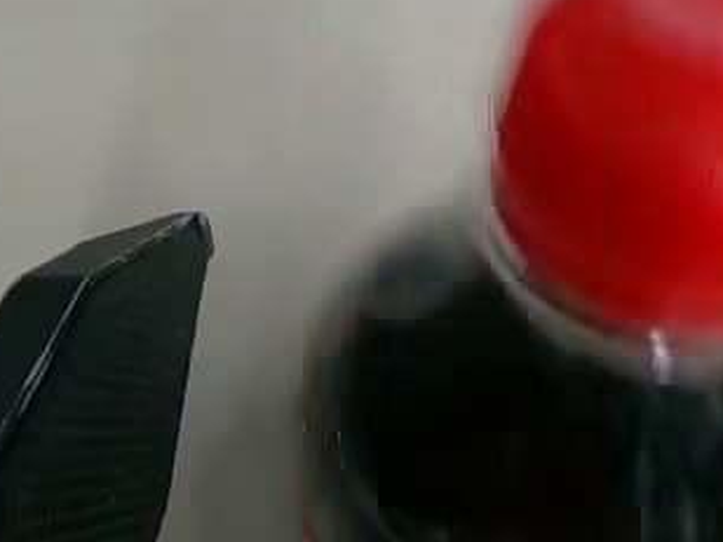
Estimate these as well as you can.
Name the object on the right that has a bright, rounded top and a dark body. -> a bottle with a red cap
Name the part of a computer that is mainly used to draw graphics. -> the graphics card (GPU)
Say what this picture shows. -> A blurry close-up shows a dark bottle with a red cap beside a black gripper finger, against a pale surface.
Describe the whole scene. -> A dark bottle with a red cap fills much of the right side and is blurred. A black, ridged gripper finger reaches in from the lower left. Behind them is a plain, pale greyish surface.
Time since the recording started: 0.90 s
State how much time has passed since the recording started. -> 0.90 s have passed since the recording started.
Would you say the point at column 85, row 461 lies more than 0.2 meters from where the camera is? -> nope
